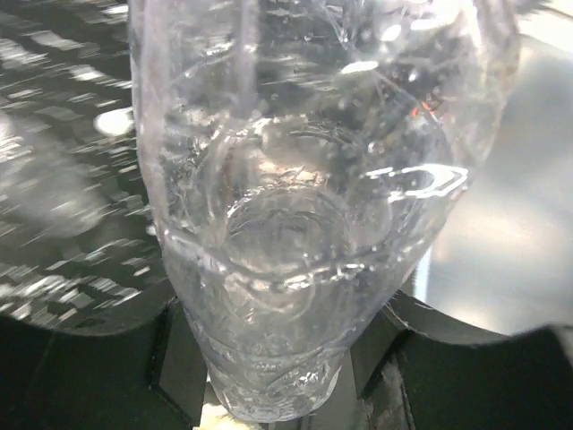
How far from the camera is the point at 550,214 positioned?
0.575 metres

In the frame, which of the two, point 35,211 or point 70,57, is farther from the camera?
point 70,57

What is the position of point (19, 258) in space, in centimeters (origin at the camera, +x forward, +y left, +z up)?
(40.1, 31.2, -4.7)

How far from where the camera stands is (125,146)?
0.467 metres

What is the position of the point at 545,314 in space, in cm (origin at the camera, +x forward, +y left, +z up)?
(51.8, -38.7, -14.5)

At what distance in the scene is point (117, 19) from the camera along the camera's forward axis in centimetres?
52.2

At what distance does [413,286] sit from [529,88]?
0.473 m

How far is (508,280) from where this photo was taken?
522mm

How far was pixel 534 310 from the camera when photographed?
1.693 ft

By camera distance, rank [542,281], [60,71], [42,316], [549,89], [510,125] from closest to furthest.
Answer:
[42,316]
[60,71]
[542,281]
[510,125]
[549,89]

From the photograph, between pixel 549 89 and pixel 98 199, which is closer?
pixel 98 199

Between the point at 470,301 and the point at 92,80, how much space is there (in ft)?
2.043

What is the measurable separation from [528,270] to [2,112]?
2.553 ft

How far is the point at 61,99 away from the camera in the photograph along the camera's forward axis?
0.467 meters

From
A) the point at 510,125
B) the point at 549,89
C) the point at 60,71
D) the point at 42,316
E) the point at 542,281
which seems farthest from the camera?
the point at 549,89

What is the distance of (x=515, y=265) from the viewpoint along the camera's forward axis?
1.746 feet

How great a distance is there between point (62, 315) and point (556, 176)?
0.778m

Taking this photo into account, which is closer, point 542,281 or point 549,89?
point 542,281

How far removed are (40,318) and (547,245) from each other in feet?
2.360

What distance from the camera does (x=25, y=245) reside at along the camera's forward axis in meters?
0.406

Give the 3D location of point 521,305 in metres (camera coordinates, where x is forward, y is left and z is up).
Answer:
(0.514, -0.348, -0.130)

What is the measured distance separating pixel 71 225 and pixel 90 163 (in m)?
0.085

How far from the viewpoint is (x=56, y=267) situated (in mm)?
406
